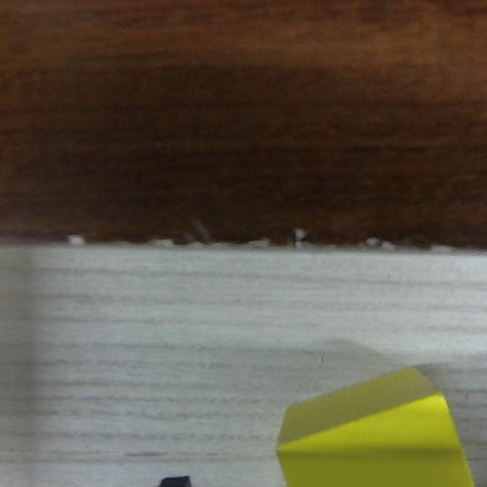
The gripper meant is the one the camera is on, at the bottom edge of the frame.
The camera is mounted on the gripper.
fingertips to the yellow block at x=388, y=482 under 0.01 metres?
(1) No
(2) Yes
(1)
